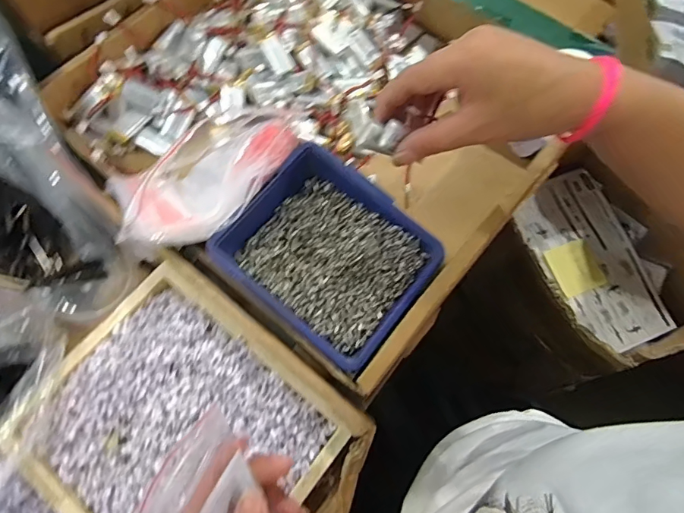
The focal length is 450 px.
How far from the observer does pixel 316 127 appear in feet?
1.310

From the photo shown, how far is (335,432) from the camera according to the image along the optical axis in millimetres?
325

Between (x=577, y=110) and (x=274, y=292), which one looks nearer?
(x=577, y=110)

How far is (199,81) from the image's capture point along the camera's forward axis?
1.403 ft

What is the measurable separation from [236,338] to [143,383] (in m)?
0.075

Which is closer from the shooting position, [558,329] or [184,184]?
[184,184]

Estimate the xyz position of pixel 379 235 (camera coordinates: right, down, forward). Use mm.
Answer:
(29, -16, 356)

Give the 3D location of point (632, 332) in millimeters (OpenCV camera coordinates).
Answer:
(434, 113, 693)

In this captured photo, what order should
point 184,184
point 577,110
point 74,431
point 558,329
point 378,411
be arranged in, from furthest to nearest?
1. point 558,329
2. point 378,411
3. point 184,184
4. point 74,431
5. point 577,110

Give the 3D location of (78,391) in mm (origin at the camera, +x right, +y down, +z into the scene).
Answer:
(-192, 99, 325)

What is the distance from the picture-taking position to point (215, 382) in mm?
333

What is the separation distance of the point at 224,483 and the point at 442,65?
0.258 meters

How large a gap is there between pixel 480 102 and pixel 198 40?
0.277 m

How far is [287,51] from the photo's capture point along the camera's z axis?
16.70 inches

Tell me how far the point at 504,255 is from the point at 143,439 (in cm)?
45.9

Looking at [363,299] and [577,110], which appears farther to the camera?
[363,299]

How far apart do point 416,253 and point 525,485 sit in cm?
16.9

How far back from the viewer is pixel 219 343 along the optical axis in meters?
0.334

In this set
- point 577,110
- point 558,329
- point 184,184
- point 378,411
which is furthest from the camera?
point 558,329

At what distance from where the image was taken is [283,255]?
0.356 meters

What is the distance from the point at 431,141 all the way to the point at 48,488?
1.119 ft

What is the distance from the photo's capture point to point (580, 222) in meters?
0.734

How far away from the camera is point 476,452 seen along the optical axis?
408 mm
